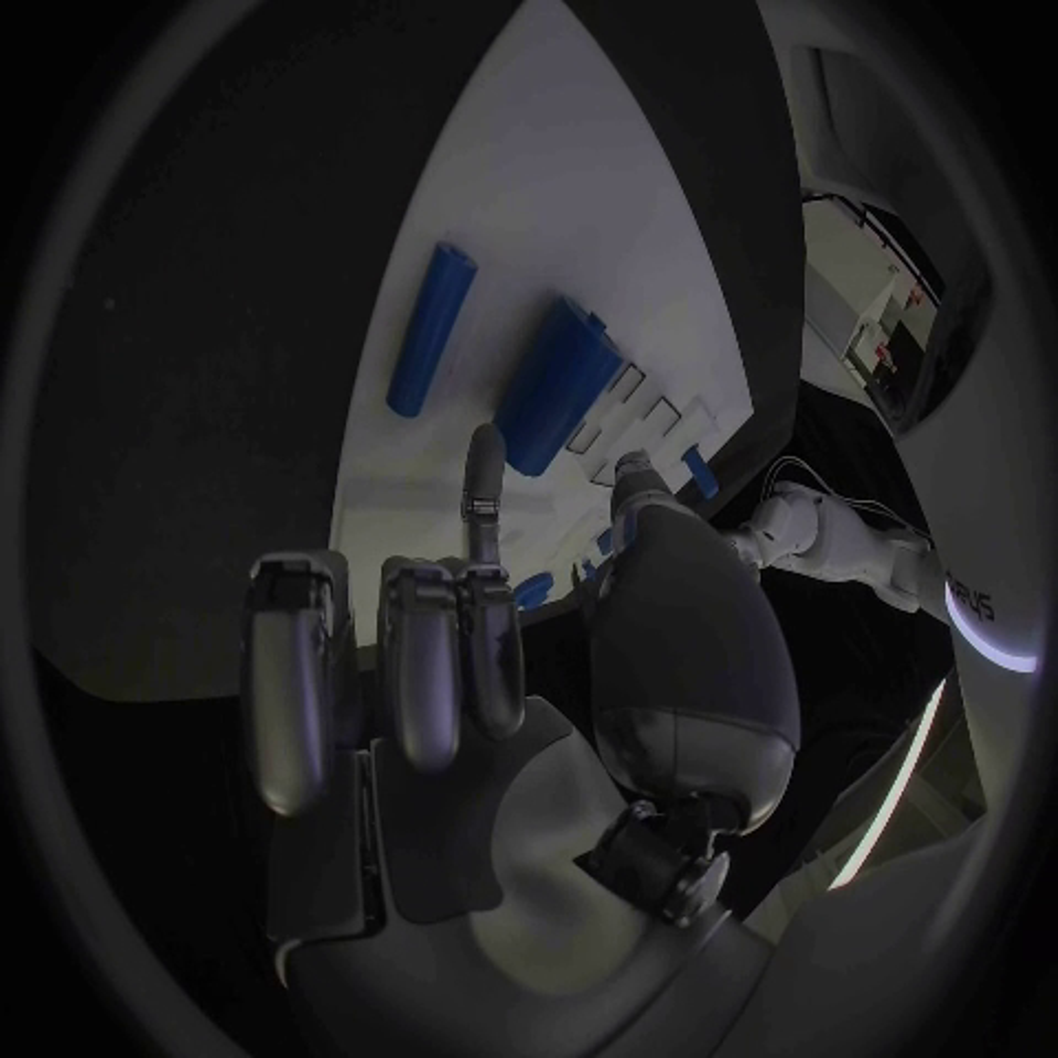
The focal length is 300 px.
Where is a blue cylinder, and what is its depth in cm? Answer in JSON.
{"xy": [450, 274], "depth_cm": 7.3}
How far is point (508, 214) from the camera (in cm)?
7.8
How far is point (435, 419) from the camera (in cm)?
12.8
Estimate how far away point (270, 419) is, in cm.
9.2
